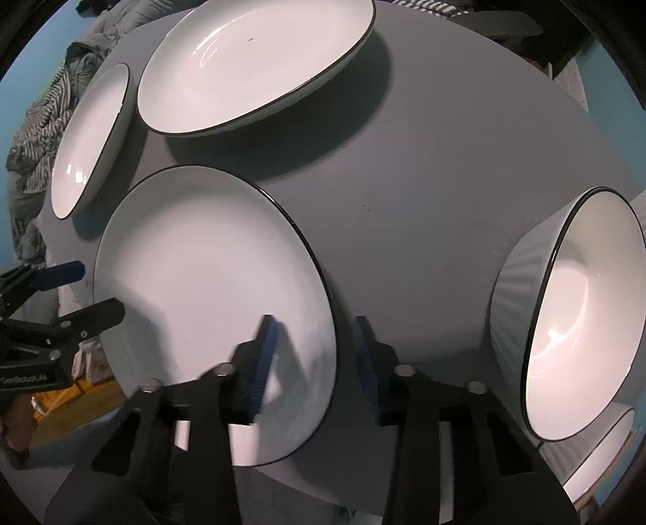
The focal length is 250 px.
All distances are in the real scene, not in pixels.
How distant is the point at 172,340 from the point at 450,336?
175 mm

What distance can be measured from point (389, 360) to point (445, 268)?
58 millimetres

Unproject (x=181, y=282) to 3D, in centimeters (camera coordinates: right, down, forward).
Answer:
(-8.5, 1.3, 14.4)

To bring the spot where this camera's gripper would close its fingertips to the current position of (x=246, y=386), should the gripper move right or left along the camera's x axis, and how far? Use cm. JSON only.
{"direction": "left", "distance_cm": 2.3}

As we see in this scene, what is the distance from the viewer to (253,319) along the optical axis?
0.439ft

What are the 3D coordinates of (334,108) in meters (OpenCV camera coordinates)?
(0.012, -0.088, 0.123)

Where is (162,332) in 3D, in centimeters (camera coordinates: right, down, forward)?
(-10.9, 5.1, 15.0)

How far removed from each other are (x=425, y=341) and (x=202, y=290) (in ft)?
0.431

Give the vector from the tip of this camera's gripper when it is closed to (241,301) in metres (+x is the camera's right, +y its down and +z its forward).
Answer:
(-0.042, -0.014, 0.006)

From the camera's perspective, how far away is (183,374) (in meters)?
0.148

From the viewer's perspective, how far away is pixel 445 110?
0.358 feet

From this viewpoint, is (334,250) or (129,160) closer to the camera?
(334,250)

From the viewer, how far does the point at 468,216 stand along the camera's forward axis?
10.9cm

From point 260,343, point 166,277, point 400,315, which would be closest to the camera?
point 260,343

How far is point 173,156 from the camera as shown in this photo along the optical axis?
14.7 cm

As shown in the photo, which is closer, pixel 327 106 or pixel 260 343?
pixel 260 343

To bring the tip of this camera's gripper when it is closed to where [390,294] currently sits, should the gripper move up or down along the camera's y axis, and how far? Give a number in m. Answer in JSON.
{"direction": "up", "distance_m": 0.020}

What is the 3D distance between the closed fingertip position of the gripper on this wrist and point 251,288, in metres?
0.041

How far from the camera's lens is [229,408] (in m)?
0.063

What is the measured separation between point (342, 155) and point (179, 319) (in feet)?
0.471

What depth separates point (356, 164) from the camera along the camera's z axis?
12.1 cm

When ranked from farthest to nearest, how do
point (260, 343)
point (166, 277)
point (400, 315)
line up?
point (166, 277) → point (400, 315) → point (260, 343)

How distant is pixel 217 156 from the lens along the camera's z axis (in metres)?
0.139

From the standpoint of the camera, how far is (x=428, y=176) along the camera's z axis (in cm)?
11.4

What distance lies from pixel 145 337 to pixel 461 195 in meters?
0.228

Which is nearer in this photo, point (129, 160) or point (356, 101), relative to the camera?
point (356, 101)
